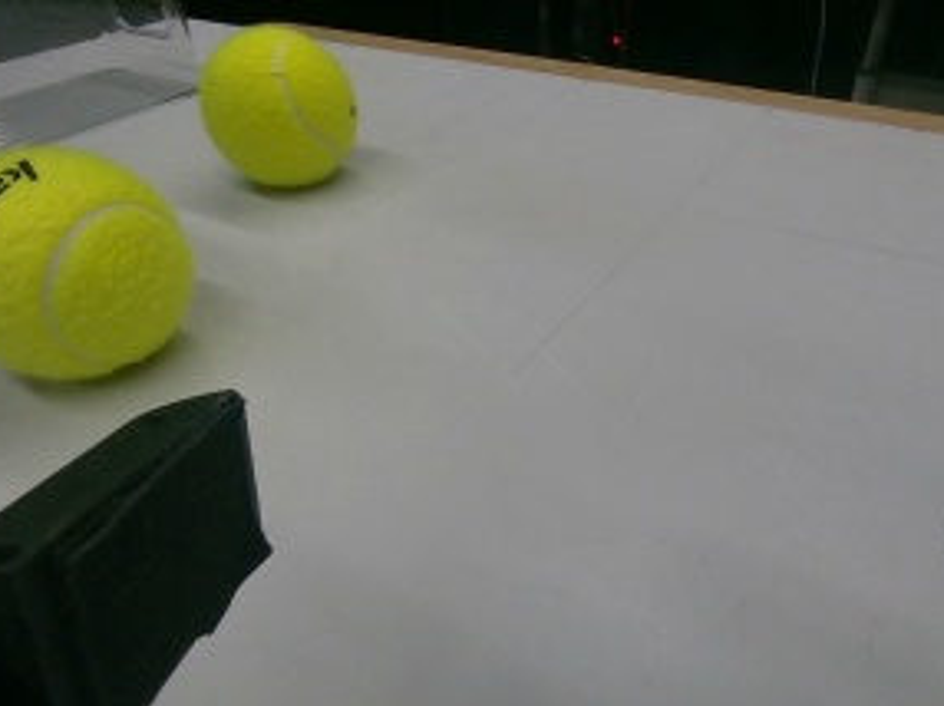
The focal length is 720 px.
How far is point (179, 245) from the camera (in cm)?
21.0
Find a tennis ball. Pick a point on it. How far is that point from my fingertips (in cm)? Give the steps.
Where the fingertips would meet: pixel (602, 450), depth ≈ 11.2 cm
Tennis ball: pixel (54, 245), depth ≈ 18.1 cm
Forward = object depth - fingertip depth = 18.1 - 11.2 = 6.9 cm
Right of the fingertips ≈ -13.4 cm
Down from the fingertips ≈ -4.7 cm
Total distance = √(forward² + right² + down²) = √(6.9² + (-13.4)² + (-4.7)²) = 15.8 cm
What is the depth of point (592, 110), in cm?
40.5
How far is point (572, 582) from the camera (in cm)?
16.1
